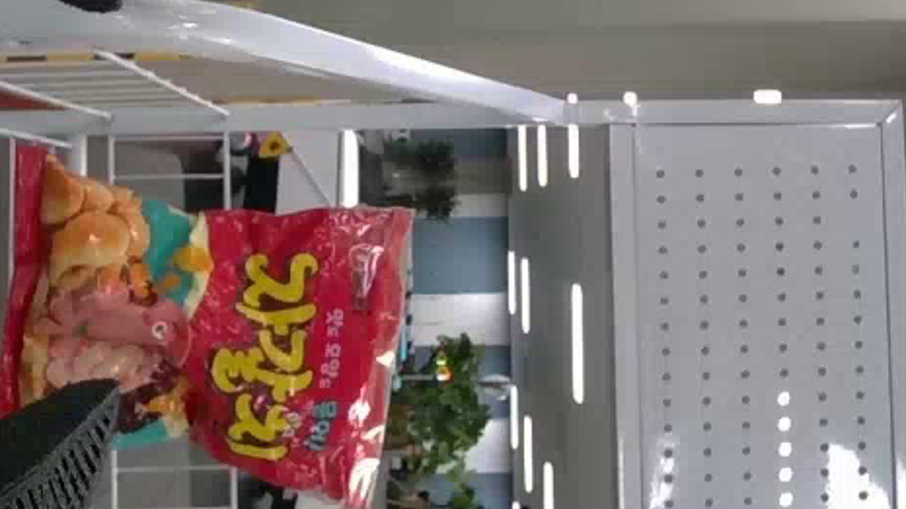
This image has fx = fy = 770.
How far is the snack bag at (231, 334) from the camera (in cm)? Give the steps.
True span ≈ 20.8 cm
Edges: (11, 297), (392, 361)
Span in pixels = √((392 - 11)² + (361 - 297)²) = 386 px
Depth = focal length × true span / span in pixels = 770 × 20.8 / 386 = 41.5 cm
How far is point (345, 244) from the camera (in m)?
0.45
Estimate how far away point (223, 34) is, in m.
0.25
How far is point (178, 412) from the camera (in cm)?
42.1
